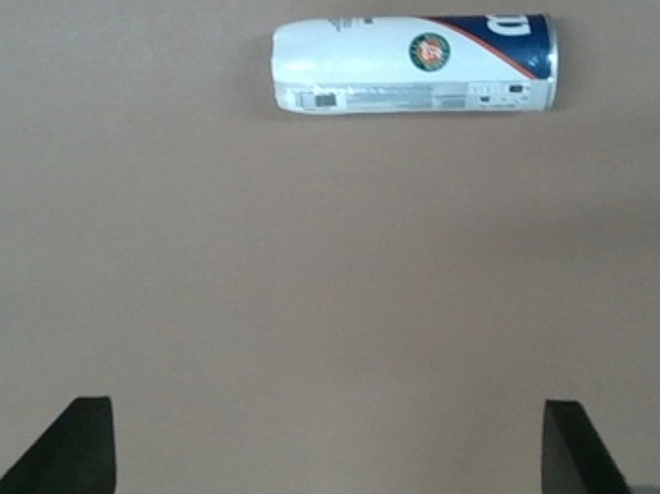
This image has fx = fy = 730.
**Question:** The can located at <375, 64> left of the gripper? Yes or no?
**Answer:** No.

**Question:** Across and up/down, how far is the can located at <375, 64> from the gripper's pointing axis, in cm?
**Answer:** The gripper should go 1 cm right and 10 cm up.

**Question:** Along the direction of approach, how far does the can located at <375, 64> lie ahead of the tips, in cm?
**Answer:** About 38 cm along the axis.

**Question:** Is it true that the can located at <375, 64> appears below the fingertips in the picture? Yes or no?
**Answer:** No.

